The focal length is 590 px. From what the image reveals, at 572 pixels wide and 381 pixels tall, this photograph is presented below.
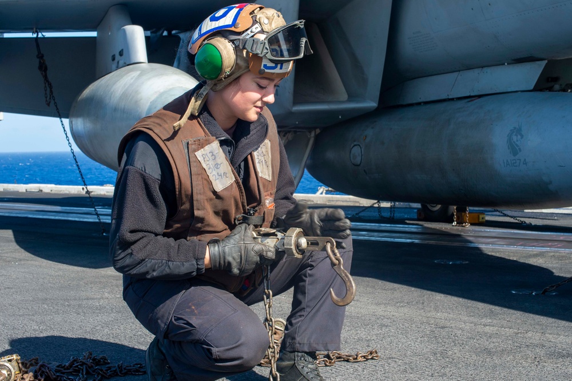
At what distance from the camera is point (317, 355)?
2.61 m

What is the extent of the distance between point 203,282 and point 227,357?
34 cm

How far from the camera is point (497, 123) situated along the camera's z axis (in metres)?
5.05

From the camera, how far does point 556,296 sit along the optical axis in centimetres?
418

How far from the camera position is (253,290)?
8.46ft

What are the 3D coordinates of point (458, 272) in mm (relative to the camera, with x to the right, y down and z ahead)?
(1512, 715, 5164)

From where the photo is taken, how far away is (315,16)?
646 cm

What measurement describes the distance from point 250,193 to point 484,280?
2982 millimetres

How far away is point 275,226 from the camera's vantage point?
8.96ft

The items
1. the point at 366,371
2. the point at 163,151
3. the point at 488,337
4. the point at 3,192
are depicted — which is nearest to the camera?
the point at 163,151

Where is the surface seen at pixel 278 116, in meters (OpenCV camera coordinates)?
(-0.08, -0.81, 6.48)

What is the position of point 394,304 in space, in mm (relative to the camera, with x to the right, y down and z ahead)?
(744, 776, 4023)

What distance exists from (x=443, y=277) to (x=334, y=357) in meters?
2.31

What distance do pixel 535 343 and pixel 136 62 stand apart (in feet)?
15.6

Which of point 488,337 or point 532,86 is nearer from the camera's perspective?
point 488,337

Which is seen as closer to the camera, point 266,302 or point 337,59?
point 266,302

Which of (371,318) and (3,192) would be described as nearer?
(371,318)

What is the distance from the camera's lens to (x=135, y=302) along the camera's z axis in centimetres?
229

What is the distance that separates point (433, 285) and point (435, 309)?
76 centimetres

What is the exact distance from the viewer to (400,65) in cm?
636

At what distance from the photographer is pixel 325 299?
2.49 meters

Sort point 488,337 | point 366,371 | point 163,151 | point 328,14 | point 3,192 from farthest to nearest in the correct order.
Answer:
1. point 3,192
2. point 328,14
3. point 488,337
4. point 366,371
5. point 163,151

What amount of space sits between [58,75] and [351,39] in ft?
13.8
